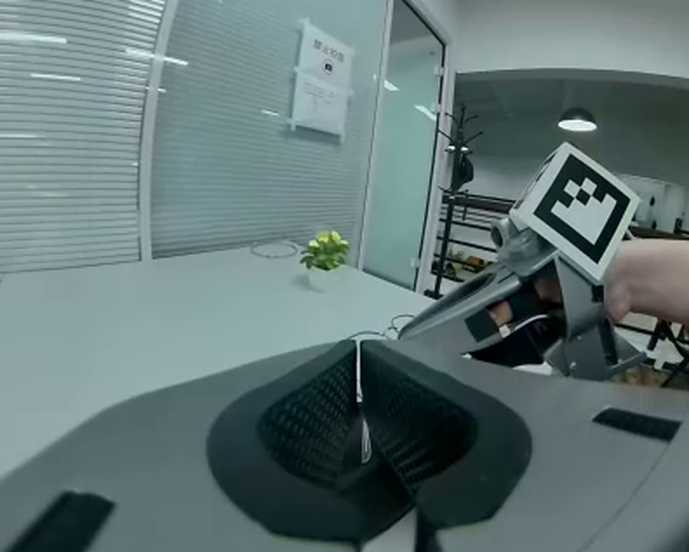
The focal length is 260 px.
Say the depth of the spot at pixel (484, 168). Use centimeters. Format: JSON
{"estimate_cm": 395.0}
Distance of the spot at pixel (576, 65) from the lens in centimeters? Format: JSON
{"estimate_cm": 110.0}
Q: distance between the spot at pixel (484, 168) and the spot at pixel (576, 65) in centimeters? Format: JSON
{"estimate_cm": 297.0}
In the actual world, the spot at pixel (195, 279) is how far from the spot at pixel (209, 152) in centimeters? Format: JSON
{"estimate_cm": 42.8}
closer one? the spot at pixel (209, 152) / the spot at pixel (428, 228)
Format: JSON
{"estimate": "spot at pixel (209, 152)"}
